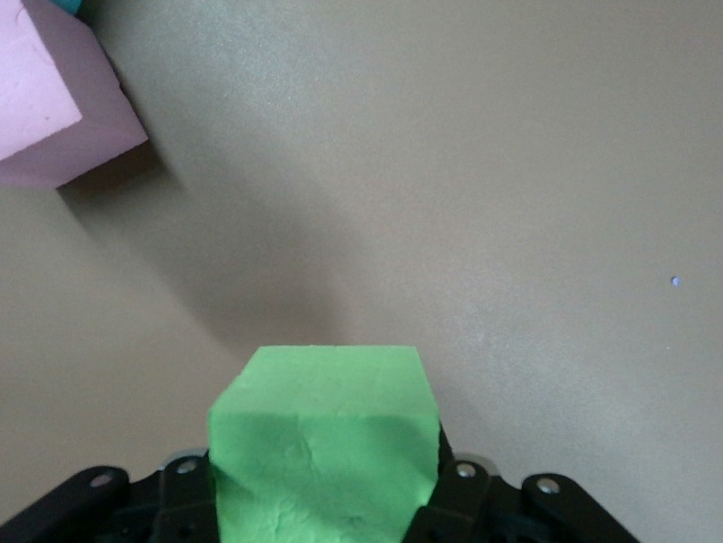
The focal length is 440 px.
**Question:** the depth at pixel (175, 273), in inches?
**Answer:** 9.7 inches

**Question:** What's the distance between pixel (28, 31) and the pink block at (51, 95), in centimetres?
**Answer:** 2.5 centimetres

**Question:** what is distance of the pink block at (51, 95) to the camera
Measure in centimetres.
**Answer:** 17.7 centimetres

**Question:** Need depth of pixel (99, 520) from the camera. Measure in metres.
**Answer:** 0.099 metres

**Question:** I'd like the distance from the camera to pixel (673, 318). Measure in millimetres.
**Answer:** 252 millimetres

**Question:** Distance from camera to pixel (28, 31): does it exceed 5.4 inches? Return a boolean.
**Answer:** true

